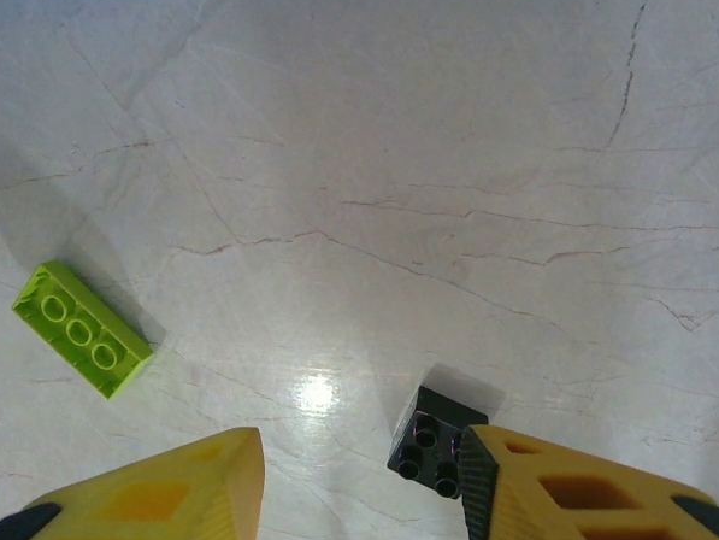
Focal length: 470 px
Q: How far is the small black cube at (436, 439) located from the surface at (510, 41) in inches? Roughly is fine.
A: 6
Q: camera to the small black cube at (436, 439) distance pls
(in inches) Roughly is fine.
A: 7
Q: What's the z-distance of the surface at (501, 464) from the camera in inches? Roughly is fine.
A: 3
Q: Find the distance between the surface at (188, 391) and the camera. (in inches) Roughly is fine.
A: 9
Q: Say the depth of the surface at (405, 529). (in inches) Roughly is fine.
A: 9
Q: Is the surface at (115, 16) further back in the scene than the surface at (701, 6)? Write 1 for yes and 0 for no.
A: 1
